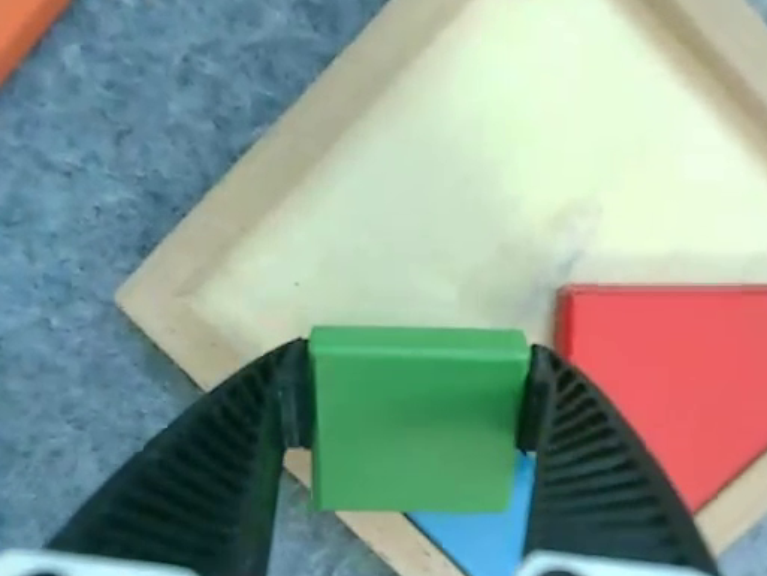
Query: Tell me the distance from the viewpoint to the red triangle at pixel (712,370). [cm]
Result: 12.8 centimeters
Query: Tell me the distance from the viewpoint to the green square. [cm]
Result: 11.3 centimeters
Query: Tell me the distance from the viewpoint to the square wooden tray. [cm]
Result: 12.8 centimeters
